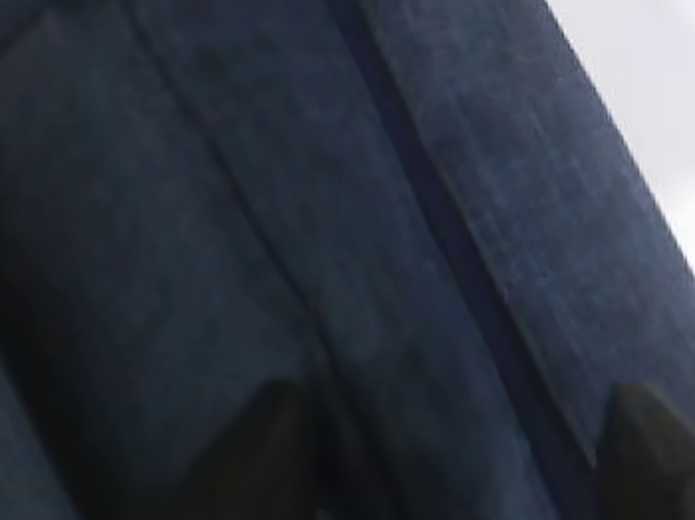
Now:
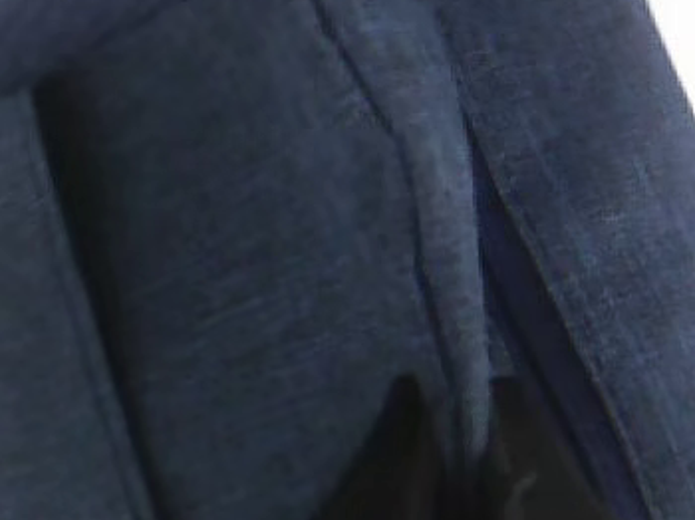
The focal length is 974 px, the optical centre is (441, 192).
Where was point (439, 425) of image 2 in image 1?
on the gripper
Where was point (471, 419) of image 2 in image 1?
on the gripper
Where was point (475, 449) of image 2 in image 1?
on the gripper
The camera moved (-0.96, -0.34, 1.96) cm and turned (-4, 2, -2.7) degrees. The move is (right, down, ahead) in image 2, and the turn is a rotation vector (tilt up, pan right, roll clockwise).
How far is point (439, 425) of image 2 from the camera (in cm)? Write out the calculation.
Same point in image 1: it moves with the camera, so can't triangulate
Depth ≈ 10.3 cm
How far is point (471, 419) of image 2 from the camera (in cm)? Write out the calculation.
Same point in image 1: it moves with the camera, so can't triangulate
Depth ≈ 10.4 cm
